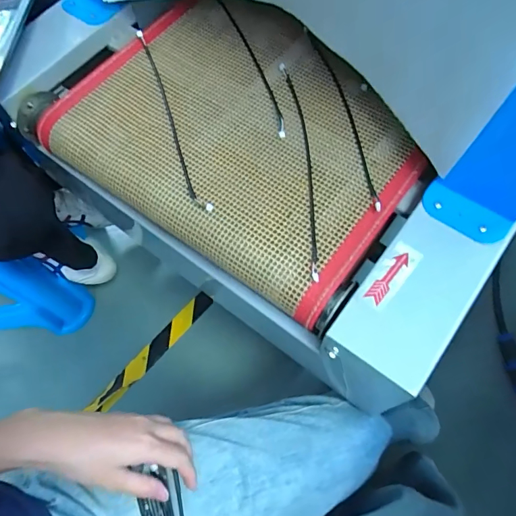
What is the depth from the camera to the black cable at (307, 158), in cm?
44.5
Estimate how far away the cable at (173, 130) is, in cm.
47.3
